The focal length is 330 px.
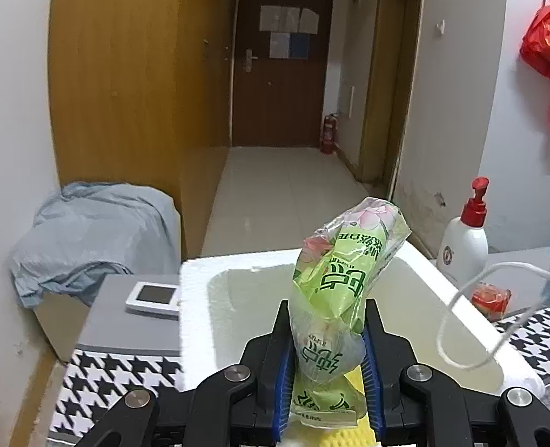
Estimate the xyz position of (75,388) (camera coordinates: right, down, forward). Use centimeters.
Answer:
(-22.8, 17.7, 28.6)

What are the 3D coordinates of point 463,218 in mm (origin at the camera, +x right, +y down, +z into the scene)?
(203, -6, 318)

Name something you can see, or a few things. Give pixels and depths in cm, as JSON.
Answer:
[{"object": "yellow sponge", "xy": [342, 442], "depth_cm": 21.3}, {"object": "white foam box", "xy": [437, 280], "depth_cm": 21.1}, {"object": "crinkly green tissue pack", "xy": [345, 280], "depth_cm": 9.5}]

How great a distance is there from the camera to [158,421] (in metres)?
0.068

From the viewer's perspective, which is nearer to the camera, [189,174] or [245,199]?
[189,174]

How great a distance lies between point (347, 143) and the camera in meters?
3.242

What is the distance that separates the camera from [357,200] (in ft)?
8.448

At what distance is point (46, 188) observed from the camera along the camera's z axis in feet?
3.825

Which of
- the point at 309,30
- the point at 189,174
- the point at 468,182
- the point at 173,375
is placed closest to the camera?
the point at 173,375

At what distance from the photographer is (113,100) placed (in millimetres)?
1133

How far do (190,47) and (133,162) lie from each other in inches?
22.41

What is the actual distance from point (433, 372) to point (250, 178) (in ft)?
9.504

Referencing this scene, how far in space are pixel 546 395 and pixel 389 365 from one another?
14.20 inches

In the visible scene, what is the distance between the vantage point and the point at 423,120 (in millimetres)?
1722

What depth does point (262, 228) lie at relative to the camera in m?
2.160

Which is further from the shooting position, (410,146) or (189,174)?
(410,146)

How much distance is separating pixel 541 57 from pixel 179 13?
1.450m

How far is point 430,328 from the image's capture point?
0.658ft
